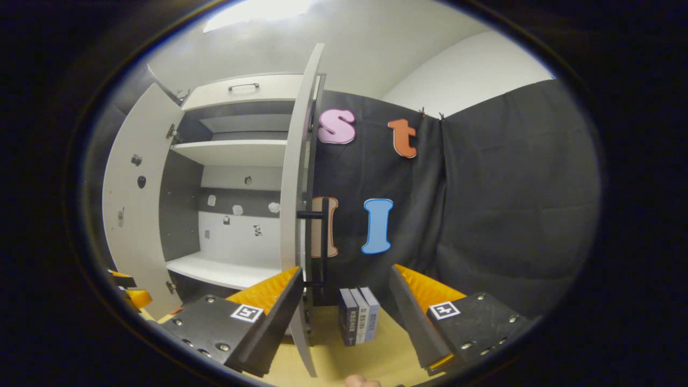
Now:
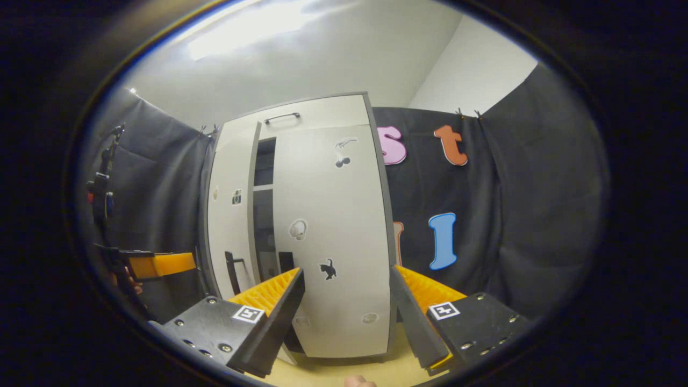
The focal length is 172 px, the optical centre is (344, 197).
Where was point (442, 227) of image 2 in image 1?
[377, 211]
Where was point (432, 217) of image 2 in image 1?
[368, 200]
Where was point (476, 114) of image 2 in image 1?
[440, 116]
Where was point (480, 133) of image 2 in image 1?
[438, 132]
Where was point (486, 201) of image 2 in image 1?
[428, 195]
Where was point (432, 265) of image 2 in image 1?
[364, 249]
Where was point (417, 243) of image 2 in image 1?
[349, 223]
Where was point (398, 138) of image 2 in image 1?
[350, 122]
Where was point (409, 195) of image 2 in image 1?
[348, 176]
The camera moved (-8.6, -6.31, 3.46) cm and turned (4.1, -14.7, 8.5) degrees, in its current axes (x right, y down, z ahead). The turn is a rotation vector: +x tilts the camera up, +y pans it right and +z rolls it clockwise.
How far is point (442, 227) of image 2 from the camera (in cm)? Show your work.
In image 1: (377, 211)
Lens distortion: too large to triangulate
Depth ≈ 71.4 cm
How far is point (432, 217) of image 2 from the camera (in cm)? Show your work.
In image 1: (368, 200)
Lens distortion: too large to triangulate
Depth ≈ 72.5 cm
